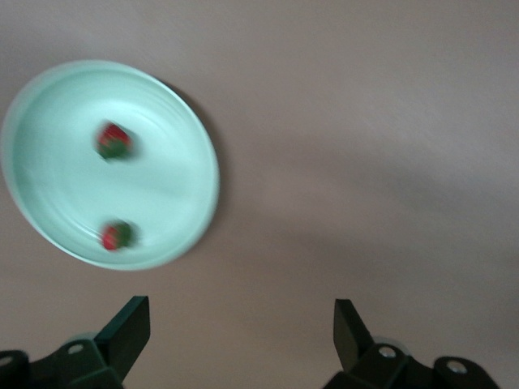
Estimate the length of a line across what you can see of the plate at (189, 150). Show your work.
True size: about 20.5 cm
Edges: (19, 94), (201, 235)
Size in pixels = sqrt((201 - 19)^2 + (235 - 94)^2) = 230 px
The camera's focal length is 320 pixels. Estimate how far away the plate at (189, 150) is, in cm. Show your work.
Depth = focal length * true size / size in pixels = 320 * 20.5 / 230 = 28.5 cm
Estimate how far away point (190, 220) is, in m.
0.32
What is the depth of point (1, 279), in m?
0.36
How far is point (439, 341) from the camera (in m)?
0.39
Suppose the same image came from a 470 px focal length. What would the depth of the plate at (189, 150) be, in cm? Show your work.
Depth = focal length * true size / size in pixels = 470 * 20.5 / 230 = 41.9 cm
